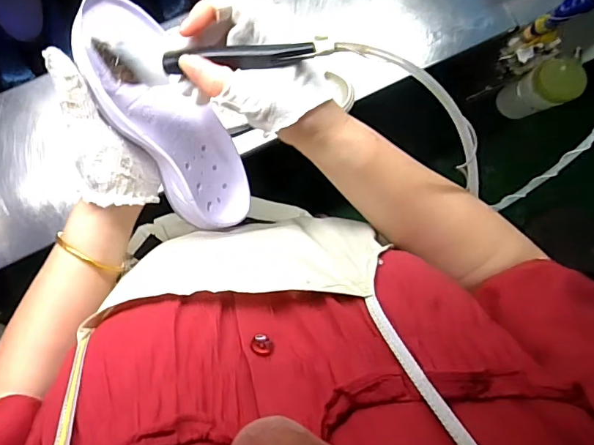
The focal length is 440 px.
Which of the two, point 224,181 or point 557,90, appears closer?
point 224,181

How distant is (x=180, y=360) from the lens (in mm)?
252

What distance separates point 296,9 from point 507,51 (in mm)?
381

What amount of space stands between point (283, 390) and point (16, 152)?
0.562 metres

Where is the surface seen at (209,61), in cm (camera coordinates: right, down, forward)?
(-5.6, -10.3, 26.6)

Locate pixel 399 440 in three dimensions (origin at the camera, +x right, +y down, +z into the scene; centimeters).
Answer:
(4.2, 9.4, 21.9)

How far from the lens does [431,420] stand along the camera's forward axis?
22.2 centimetres

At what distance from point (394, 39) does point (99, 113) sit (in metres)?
0.543

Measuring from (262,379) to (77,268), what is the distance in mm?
181

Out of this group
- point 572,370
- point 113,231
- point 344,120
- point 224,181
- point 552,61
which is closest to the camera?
point 572,370

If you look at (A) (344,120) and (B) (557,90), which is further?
(B) (557,90)

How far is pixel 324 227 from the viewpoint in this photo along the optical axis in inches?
14.05

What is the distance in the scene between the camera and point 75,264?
333 millimetres

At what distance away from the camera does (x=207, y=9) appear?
0.260 metres

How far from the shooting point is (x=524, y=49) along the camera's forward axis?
77.0 cm

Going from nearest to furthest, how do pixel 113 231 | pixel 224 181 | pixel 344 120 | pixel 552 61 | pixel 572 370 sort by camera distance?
1. pixel 572 370
2. pixel 344 120
3. pixel 113 231
4. pixel 224 181
5. pixel 552 61

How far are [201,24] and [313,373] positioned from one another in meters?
0.215

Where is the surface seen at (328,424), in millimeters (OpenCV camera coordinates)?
(12, 93, 227)

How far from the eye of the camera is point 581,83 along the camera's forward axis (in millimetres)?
774

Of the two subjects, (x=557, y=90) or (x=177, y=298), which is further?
(x=557, y=90)

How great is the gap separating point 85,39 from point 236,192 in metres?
0.189

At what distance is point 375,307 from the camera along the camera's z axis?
0.867 feet

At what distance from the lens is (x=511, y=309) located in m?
0.300
